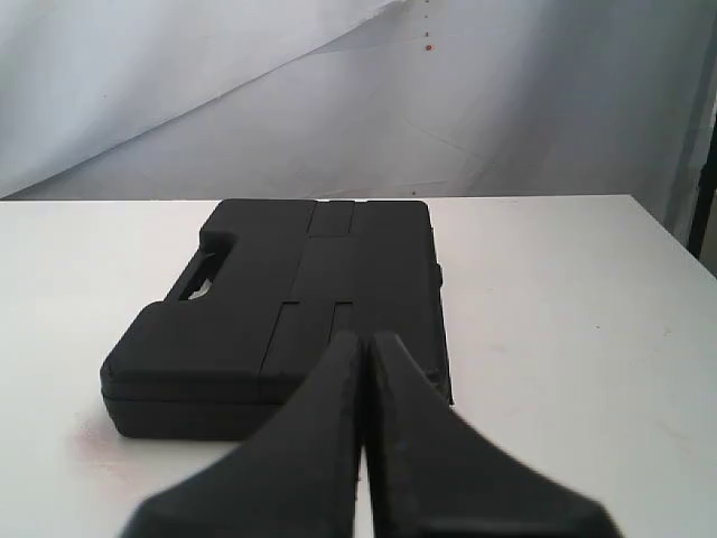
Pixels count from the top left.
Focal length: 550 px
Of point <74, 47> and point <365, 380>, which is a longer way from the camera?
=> Point <74, 47> lies farther out.
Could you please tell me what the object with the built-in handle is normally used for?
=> It is normally used for storing and carrying tools or equipment.
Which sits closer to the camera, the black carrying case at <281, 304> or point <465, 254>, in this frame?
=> Looks like the black carrying case at <281, 304>.
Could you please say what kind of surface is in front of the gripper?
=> It is a flat, plain white surface that looks like a tabletop, with a faint reddish smudge on the left.
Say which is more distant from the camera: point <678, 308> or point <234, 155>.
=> Point <234, 155> is further.
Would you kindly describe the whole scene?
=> A closed black hard case with a built-in handle lies flat on a white surface, a little left of centre. Dark gripper fingers reach in from the bottom of the view, and a pale, slightly wrinkled sheet hangs across the background. A few small reddish spots are visible on the sheet near the top.
